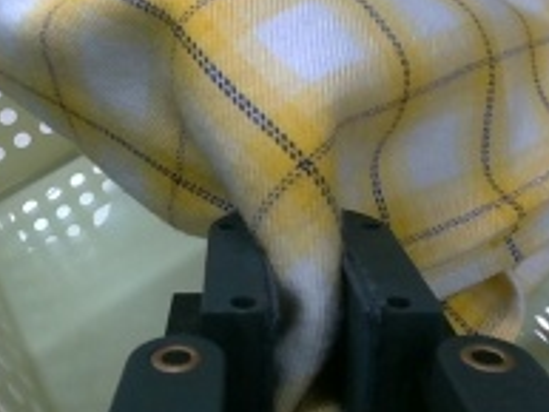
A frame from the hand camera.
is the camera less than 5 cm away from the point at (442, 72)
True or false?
false
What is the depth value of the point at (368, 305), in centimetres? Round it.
8 cm
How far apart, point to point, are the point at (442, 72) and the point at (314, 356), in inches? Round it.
2 in
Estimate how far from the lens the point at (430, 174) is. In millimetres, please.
109 mm
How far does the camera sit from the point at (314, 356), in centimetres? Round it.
9 cm
